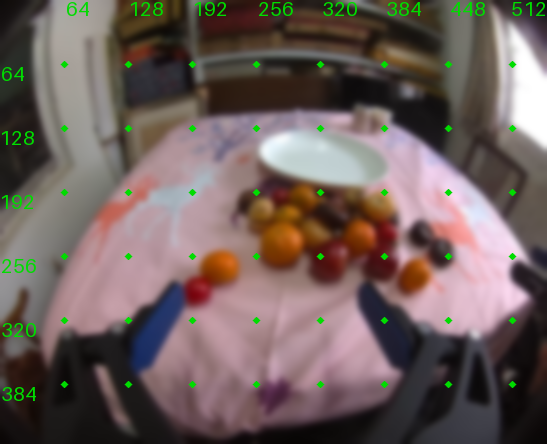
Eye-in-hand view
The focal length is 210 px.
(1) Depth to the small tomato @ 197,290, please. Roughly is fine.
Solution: 19 centimetres, roughly.
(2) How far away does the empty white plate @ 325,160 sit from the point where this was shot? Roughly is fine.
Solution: 42 centimetres.
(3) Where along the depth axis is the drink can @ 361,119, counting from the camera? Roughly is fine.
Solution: It's 55 centimetres away.
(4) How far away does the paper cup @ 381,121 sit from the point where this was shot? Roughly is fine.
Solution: That's 54 centimetres.
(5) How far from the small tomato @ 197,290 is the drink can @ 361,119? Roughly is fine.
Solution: I get 64 centimetres.
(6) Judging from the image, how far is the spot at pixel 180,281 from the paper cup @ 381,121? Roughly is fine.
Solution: About 68 centimetres apart.
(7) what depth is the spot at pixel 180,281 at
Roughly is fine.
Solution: About 21 centimetres.
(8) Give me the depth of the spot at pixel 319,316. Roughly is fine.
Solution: Maybe 17 centimetres.
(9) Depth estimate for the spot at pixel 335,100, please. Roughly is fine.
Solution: Its depth is about 118 centimetres.
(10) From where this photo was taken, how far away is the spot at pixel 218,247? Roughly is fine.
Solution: I'd estimate 26 centimetres.
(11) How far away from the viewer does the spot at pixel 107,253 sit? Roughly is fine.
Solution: 23 centimetres from the camera.
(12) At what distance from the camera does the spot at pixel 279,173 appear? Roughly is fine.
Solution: About 32 centimetres.
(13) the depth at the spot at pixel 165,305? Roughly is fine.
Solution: The depth is 9 centimetres.
